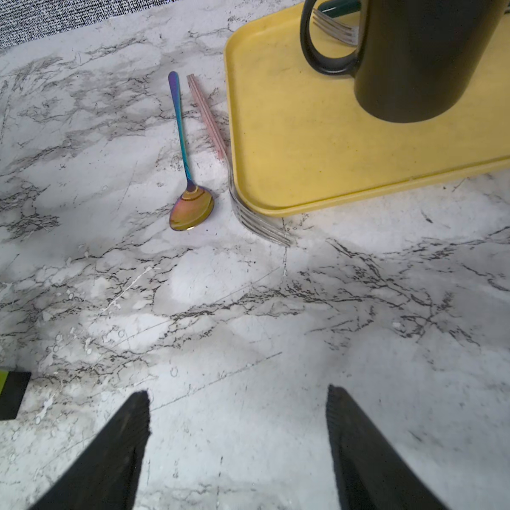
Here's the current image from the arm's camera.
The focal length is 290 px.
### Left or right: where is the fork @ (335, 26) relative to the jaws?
right

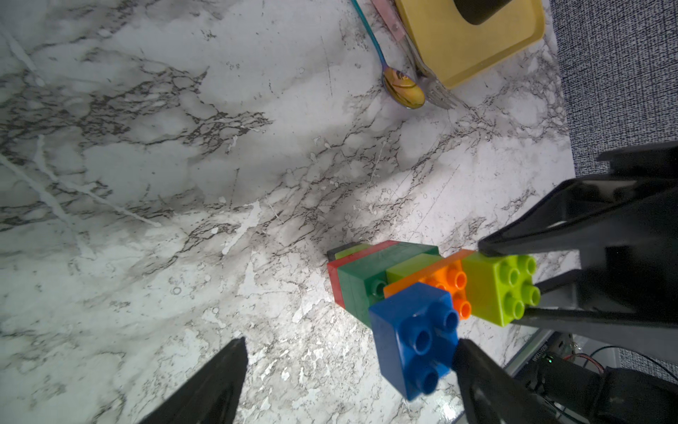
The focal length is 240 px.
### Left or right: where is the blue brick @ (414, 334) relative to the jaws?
right

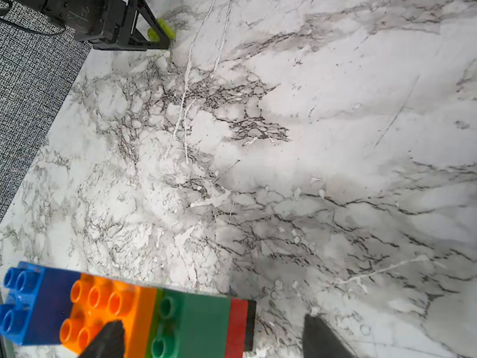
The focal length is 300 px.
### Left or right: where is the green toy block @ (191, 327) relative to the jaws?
left

